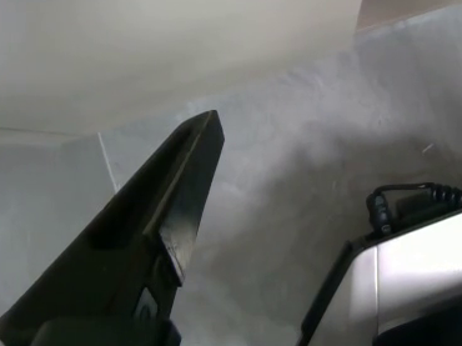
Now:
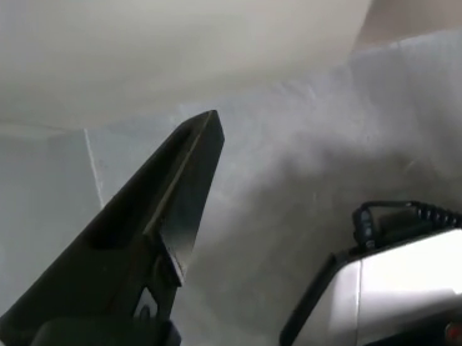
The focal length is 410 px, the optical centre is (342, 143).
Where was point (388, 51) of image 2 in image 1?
[394, 32]
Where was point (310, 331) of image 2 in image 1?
[331, 319]
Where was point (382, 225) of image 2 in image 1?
[399, 209]
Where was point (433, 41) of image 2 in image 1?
[440, 18]
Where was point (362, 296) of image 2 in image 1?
[381, 281]
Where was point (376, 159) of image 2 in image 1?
[389, 143]
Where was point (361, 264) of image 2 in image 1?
[378, 249]
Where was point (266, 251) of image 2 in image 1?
[285, 242]
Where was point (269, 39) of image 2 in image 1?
[267, 27]
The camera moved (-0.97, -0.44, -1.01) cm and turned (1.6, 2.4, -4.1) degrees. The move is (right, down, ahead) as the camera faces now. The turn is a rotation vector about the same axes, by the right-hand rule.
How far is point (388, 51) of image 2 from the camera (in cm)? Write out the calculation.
Match in image 1: (394, 32)
Lens distortion: small
Corrected for the turn = (394, 32) rotated by (-1.6, -2.4, 4.1) degrees = (384, 48)
Disparity in x = 384 - 388 = -4 px, too small to triangulate
Estimated depth ≈ 74.7 cm
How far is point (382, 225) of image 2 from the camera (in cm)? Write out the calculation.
Match in image 1: (399, 209)
Lens distortion: small
Corrected for the turn = (399, 209) rotated by (-1.6, -2.4, 4.1) degrees = (377, 224)
Disparity in x = 377 - 382 = -5 px, too small to triangulate
Estimated depth ≈ 51.6 cm
